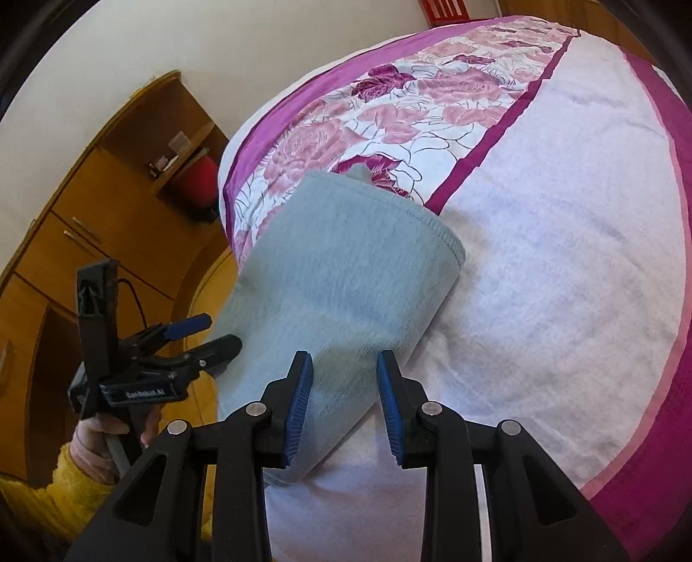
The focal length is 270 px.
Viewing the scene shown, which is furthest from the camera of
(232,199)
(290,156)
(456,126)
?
(232,199)

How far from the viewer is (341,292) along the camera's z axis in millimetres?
155

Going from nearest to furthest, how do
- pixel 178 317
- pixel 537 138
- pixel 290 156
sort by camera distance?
pixel 537 138 → pixel 290 156 → pixel 178 317

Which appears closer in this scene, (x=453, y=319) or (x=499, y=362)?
(x=499, y=362)

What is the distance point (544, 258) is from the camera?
13.0 centimetres

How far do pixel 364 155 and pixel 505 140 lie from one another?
0.456 ft

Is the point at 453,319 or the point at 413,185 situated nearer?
the point at 453,319

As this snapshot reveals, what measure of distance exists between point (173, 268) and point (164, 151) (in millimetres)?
549

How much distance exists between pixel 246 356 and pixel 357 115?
296mm

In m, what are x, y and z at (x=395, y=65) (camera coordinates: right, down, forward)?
(0.074, -0.346, 0.295)

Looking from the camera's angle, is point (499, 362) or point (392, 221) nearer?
point (499, 362)

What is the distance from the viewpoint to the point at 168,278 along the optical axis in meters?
0.94

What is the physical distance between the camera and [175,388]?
14.6 cm

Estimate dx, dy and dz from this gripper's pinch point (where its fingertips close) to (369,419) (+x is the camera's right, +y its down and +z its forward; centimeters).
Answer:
(1.2, 3.7, 1.0)

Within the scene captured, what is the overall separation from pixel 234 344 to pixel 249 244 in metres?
0.15

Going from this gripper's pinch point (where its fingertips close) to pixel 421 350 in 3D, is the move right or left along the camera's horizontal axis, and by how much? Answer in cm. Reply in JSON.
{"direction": "right", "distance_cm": 4.2}

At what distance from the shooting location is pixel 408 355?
0.14 metres

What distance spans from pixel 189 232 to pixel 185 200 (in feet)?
0.52

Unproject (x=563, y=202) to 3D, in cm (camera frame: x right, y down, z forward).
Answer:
(15.4, -6.2, 13.4)

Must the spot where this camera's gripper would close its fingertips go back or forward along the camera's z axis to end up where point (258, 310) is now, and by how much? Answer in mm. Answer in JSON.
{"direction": "forward", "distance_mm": 62}

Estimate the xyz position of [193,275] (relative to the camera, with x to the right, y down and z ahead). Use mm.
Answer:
(-700, -67, 1075)

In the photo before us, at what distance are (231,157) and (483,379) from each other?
0.50m

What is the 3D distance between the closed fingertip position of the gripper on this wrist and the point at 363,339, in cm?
1.7

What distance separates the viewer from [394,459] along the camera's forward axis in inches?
4.78

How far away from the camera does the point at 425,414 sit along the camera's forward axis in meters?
0.07

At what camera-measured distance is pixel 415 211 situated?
14.5 cm

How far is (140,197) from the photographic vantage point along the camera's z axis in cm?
77.7
